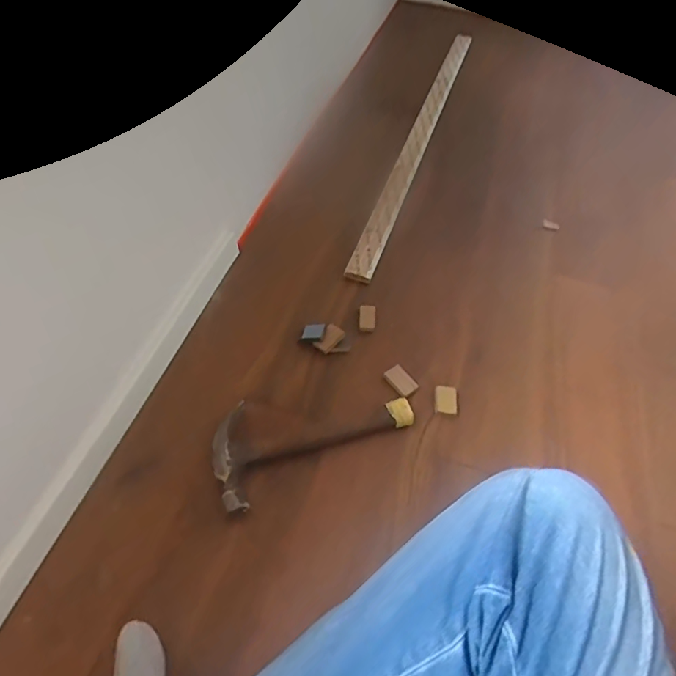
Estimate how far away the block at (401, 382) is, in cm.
77.5
